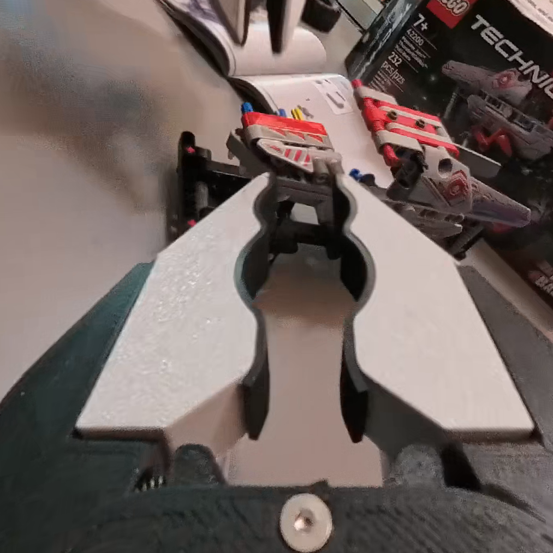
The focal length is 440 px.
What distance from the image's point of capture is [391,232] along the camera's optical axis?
0.101 metres

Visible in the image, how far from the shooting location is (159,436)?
68 mm

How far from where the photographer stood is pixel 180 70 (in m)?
0.287

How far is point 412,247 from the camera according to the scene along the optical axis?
0.097 meters

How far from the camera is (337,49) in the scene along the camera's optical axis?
1.487 feet

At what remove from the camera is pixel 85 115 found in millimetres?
225

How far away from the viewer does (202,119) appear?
26.8cm

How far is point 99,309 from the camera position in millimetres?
86

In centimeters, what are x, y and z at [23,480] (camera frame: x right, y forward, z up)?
(-3.2, 6.4, -2.5)

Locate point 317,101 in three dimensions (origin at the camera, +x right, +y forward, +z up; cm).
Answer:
(3.4, 33.1, 14.2)

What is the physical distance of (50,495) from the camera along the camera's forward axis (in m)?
0.062
